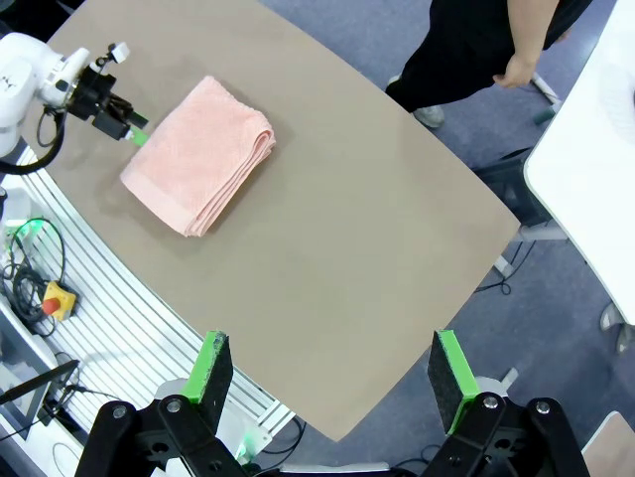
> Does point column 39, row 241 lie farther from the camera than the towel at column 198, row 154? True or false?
True
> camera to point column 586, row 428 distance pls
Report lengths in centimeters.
160.6 centimeters
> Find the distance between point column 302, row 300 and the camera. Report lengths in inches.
26.0 inches
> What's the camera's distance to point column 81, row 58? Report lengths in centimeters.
41.9 centimeters
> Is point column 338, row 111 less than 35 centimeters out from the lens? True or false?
False
